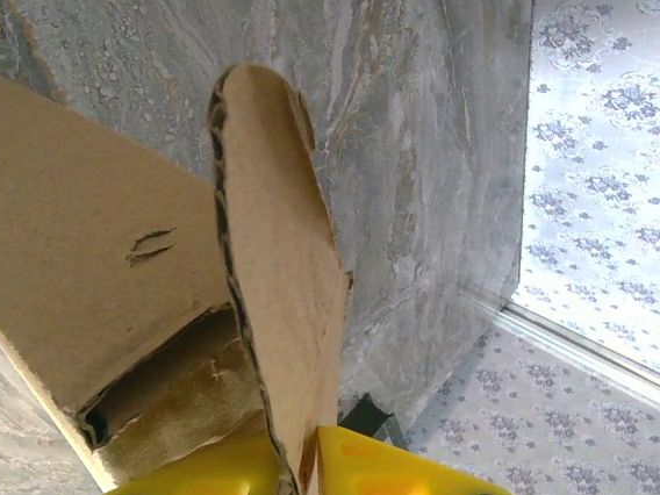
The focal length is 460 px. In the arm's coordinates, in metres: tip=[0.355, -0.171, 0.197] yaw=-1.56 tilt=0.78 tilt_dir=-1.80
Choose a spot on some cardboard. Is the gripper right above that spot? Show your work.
Cardboard: pixel (91, 252)
Where the gripper would land: (18, 190)
Error right in the image ~ -0.015 m (measured in the arm's xy plane; from this camera angle, the point appears right of the landing spot)
Error up in the image ~ 0.032 m (measured in the arm's xy plane; from this camera angle, the point appears below the landing spot)
Image right, in the arm's axes = (cos(yaw), sin(yaw)) = (cos(-1.56), sin(-1.56)) = (0.011, -1.000)
Image up, in the arm's axes = (-sin(yaw), cos(yaw)) = (1.000, 0.011)
Move = error right * image right + error up * image up = -0.015 * (0.011, -1.000) + 0.032 * (1.000, 0.011) = (0.032, 0.015) m
Target = tip + move = (0.355, -0.171) + (0.032, 0.015) = (0.387, -0.156) m
Length of the move = sqrt(0.032**2 + 0.015**2) = 0.035 m
Lined up (within 0.02 m)? 0.035 >= 0.02, so no
